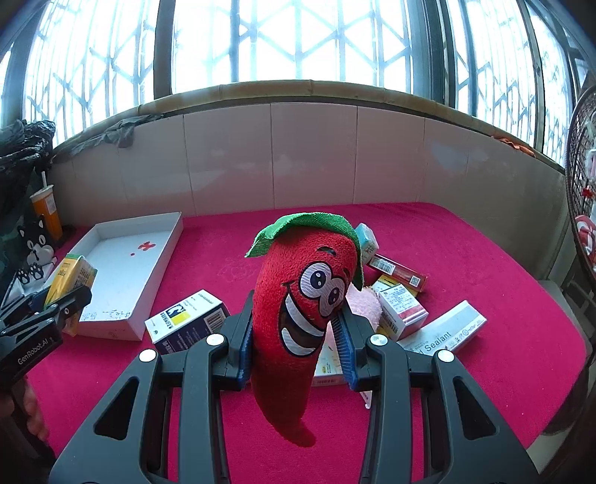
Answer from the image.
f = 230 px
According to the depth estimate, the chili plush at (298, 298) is 83 millimeters from the camera.
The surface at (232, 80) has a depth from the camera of 509 millimeters.
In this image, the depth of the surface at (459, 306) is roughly 215 millimeters.
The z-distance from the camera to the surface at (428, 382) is 59 millimeters.
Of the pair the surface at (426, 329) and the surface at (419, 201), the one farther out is the surface at (419, 201).
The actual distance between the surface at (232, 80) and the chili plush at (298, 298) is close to 663 millimeters.
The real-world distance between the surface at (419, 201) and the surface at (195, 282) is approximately 593 millimeters.
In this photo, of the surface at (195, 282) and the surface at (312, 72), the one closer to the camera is the surface at (195, 282).
